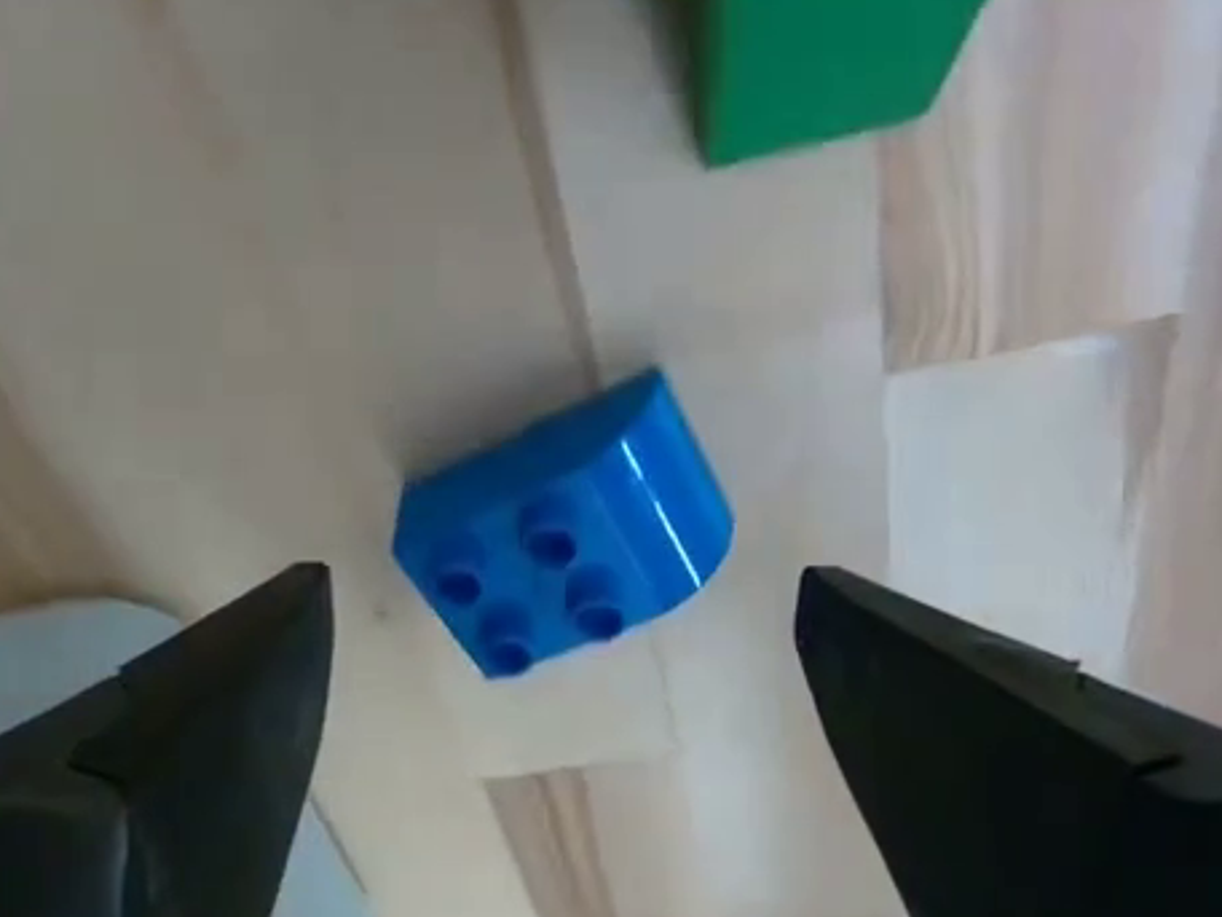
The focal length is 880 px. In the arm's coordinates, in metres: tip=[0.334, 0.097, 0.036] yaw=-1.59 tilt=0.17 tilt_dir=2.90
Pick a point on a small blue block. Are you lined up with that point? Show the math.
Small blue block: pixel (566, 526)
Where the gripper would land: (577, 507)
Offset right in the image ≈ -0.001 m
Offset up in the image ≈ -0.003 m
Image right, in the arm's axes = (cos(yaw), sin(yaw)) = (cos(-1.59), sin(-1.59)) = (-0.019, -1.000)
Image up, in the arm's axes = (-sin(yaw), cos(yaw)) = (1.000, -0.019)
Move = offset right × image right + offset up × image up = -0.001 × (-0.019, -1.000) + (-0.003) × (1.000, -0.019) = (-0.003, 0.001) m
New position = tip + move = (0.334, 0.097) + (-0.003, 0.001) = (0.331, 0.098) m
Length of the move = √((-0.003)² + 0.001²) = 0.003 m
Lined up (within 0.02 m)? 0.003 < 0.02, so yes
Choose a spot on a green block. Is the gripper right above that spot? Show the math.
Green block: pixel (821, 52)
Where the gripper would land: (577, 507)
Offset right in the image ≈ 0.025 m
Offset up in the image ≈ 0.061 m
Image right, in the arm's axes = (cos(yaw), sin(yaw)) = (cos(-1.59), sin(-1.59)) = (-0.019, -1.000)
Image up, in the arm's axes = (-sin(yaw), cos(yaw)) = (1.000, -0.019)
Move = offset right × image right + offset up × image up = 0.025 × (-0.019, -1.000) + 0.061 × (1.000, -0.019) = (0.061, -0.026) m
New position = tip + move = (0.334, 0.097) + (0.061, -0.026) = (0.395, 0.071) m
Length of the move = √(0.061² + (-0.026)²) = 0.066 m
Lined up (within 0.02 m)? 0.066 ≥ 0.02, so no
